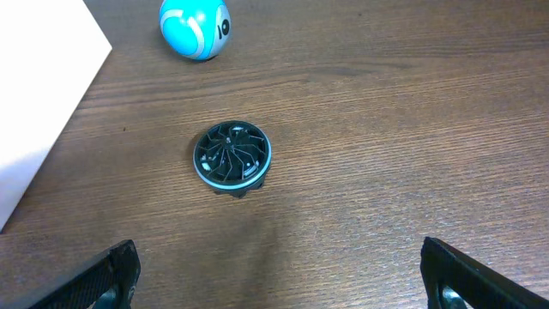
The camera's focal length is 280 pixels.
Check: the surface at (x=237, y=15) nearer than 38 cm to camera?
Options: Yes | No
Yes
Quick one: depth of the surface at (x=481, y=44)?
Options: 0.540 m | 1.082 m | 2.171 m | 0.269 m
0.269 m
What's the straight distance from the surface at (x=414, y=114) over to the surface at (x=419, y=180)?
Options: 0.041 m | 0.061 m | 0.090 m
0.061 m
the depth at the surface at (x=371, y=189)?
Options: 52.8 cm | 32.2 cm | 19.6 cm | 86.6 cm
19.6 cm
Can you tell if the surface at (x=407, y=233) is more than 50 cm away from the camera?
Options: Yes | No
No
